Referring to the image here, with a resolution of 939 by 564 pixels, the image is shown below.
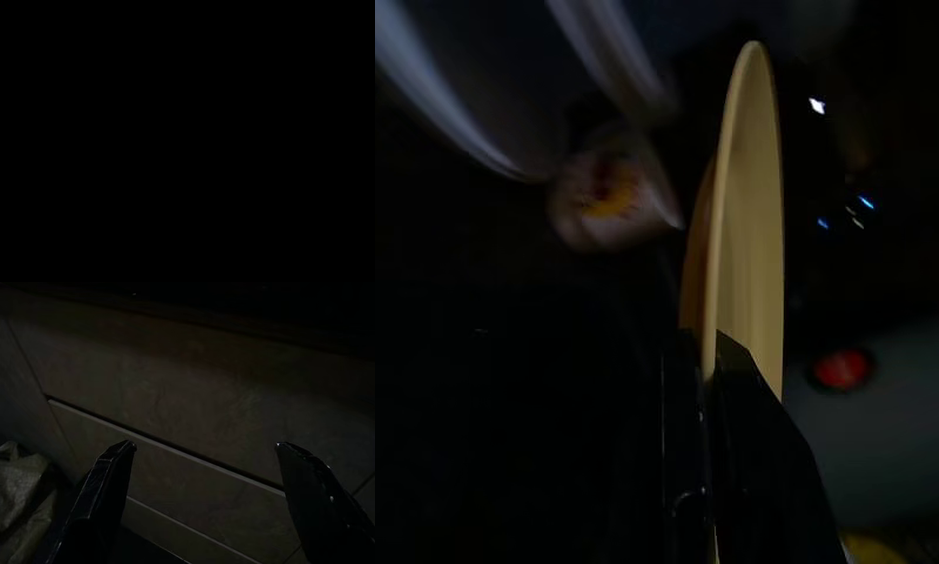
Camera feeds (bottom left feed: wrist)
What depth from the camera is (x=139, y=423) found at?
1.147ft

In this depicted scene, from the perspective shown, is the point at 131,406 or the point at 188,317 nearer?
the point at 188,317

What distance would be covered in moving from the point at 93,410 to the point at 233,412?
9.55 inches

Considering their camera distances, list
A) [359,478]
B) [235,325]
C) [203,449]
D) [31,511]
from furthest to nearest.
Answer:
[31,511] → [203,449] → [359,478] → [235,325]

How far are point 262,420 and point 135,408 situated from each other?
6.78 inches

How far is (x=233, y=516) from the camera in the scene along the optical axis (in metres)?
0.390

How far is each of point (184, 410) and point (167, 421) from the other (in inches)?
1.52

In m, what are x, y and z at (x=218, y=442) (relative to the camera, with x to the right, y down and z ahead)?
(0.036, 0.027, 0.297)

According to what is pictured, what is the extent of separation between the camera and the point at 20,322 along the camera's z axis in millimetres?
333

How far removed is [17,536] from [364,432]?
0.659 meters

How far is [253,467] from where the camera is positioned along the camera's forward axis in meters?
0.295

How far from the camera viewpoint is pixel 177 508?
0.468 m

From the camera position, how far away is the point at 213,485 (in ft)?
1.185

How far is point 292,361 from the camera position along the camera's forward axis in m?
0.194

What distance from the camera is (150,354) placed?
10.22 inches

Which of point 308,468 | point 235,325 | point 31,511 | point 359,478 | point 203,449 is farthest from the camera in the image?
point 31,511

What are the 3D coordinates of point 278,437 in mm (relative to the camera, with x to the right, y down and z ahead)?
(93, 18, 250)

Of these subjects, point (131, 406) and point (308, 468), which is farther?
point (131, 406)

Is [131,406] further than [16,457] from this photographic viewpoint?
No

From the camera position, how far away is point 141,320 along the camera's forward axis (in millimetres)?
238

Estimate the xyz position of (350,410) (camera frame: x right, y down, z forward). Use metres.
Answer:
(0.134, -0.008, 0.197)

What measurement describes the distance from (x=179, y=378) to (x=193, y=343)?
0.047 meters

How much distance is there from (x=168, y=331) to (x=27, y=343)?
0.259 metres
